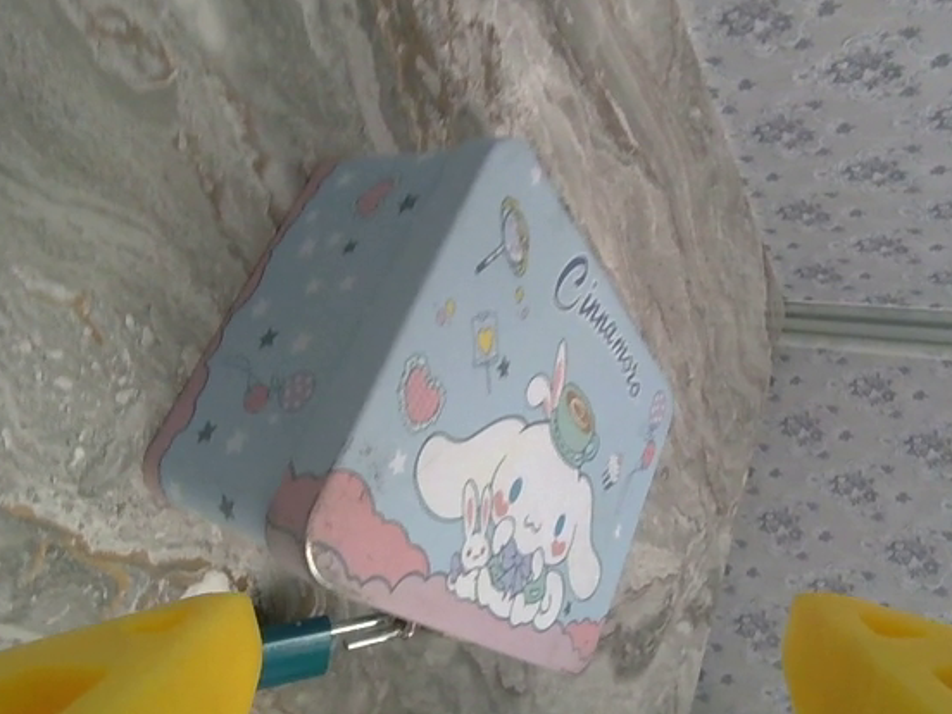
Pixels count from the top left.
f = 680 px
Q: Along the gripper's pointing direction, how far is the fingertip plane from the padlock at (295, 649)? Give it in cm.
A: 9.2 cm
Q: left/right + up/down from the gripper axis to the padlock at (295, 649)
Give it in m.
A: left 0.073 m, down 0.105 m
